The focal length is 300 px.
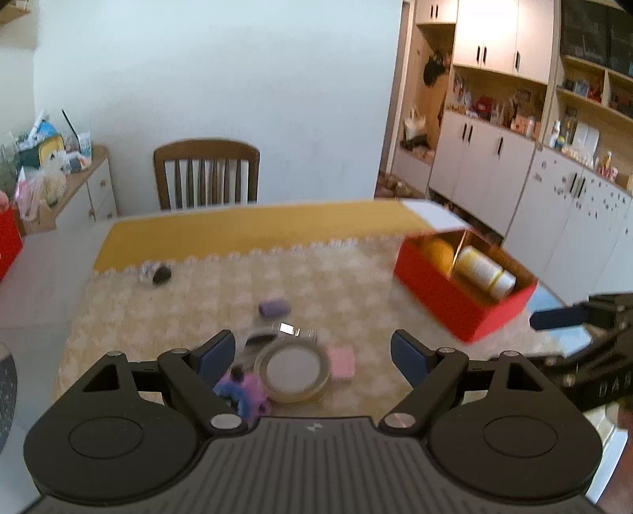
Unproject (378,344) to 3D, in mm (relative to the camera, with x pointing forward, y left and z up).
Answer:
(342, -77, -97)

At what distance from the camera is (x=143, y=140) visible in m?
0.964

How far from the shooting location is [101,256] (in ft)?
1.381

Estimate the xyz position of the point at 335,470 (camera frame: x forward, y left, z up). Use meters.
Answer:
(0.044, -0.004, -0.037)

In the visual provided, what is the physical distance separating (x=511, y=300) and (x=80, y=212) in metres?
1.018

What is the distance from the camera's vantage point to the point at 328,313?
37.7 cm

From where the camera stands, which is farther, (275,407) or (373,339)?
(373,339)

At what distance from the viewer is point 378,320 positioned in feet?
1.238

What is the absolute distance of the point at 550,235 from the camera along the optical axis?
155.8cm

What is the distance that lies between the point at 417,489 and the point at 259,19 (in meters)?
1.311

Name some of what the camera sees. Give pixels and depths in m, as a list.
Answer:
- red box (447,305): 0.362 m
- tape roll (291,370): 0.275 m

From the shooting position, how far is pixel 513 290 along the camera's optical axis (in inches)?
16.60

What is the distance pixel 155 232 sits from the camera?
19.47 inches

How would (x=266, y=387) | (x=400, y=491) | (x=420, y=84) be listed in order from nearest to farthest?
(x=400, y=491), (x=266, y=387), (x=420, y=84)

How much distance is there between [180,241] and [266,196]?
2.921ft

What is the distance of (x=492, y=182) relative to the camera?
77.02 inches

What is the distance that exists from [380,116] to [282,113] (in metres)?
0.491

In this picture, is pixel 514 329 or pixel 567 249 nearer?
pixel 514 329
